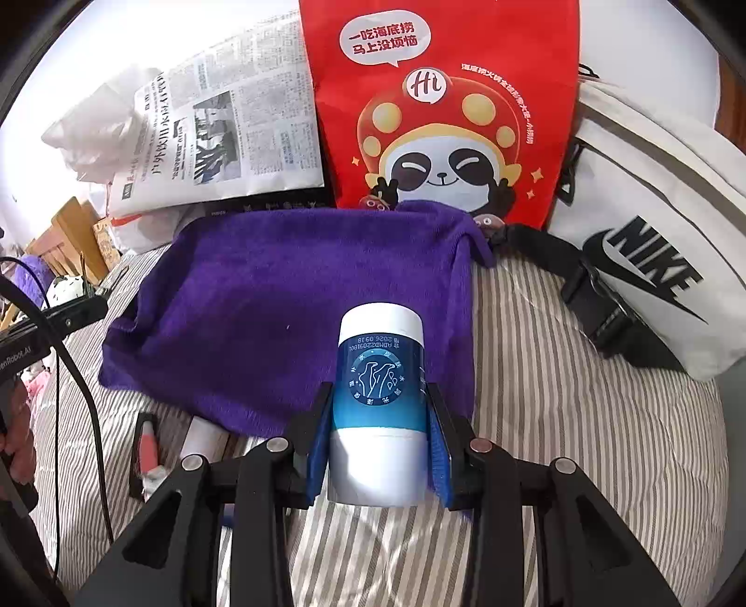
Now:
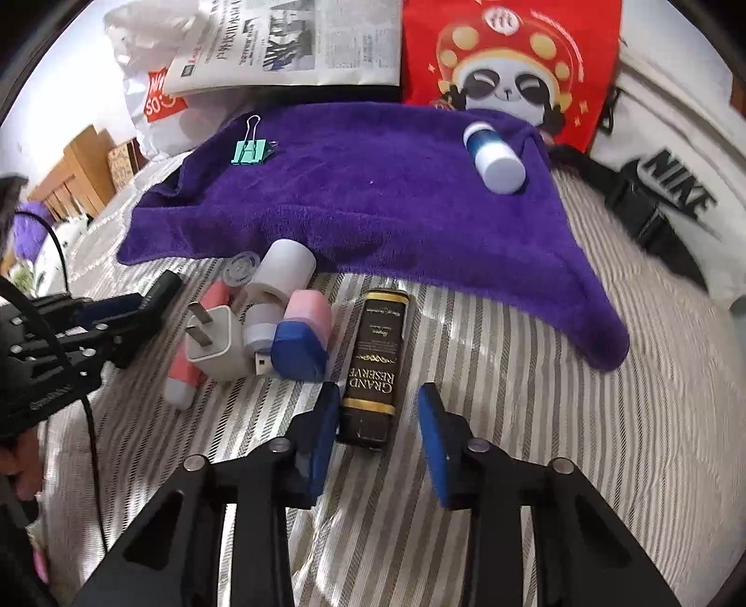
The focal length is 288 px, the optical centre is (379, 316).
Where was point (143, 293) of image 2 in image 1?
[125, 425]
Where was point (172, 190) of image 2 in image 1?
[131, 323]
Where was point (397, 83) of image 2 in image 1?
[321, 184]
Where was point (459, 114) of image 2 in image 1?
[388, 214]
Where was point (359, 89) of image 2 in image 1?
[287, 194]
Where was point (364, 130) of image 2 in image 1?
[295, 242]
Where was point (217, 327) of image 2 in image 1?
hidden
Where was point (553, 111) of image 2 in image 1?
[499, 187]
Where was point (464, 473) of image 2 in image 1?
on the gripper
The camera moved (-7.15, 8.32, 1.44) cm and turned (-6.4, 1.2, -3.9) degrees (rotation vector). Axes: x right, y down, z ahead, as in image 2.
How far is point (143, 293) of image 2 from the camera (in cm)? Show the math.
Same point in image 1: (125, 425)
Lens distortion: too large to triangulate
Estimated depth ≈ 16.6 cm
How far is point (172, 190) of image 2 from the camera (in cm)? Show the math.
Same point in image 1: (131, 323)
Lens distortion: too large to triangulate
Estimated depth ≈ 19.5 cm
